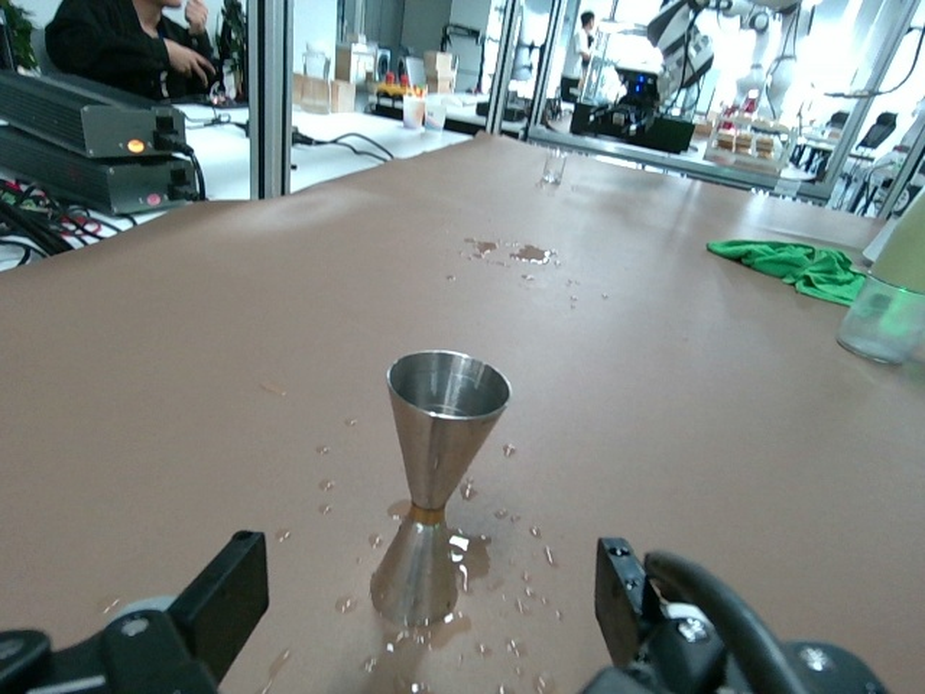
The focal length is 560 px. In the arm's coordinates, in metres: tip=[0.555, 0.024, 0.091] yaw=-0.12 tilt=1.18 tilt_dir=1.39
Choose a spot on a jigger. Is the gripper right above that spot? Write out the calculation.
Jigger: pixel (448, 396)
Spot straight below the gripper: below the image
Gap right in the image ≈ 0.002 m
Gap up in the image ≈ 0.078 m
Image right, in the arm's axes = (cos(yaw), sin(yaw)) = (cos(-0.12), sin(-0.12)) = (0.993, -0.120)
Image up, in the arm's axes = (-sin(yaw), cos(yaw)) = (0.120, 0.993)
Move = gap right × image right + gap up × image up = 0.002 × (0.993, -0.120) + 0.078 × (0.120, 0.993) = (0.011, 0.077) m
Goal = tip + move = (0.555, 0.024) + (0.011, 0.077) = (0.566, 0.101) m
Length of the move = √(0.011² + 0.077²) = 0.078 m
Lined up (within 0.02 m)? 0.078 ≥ 0.02, so no
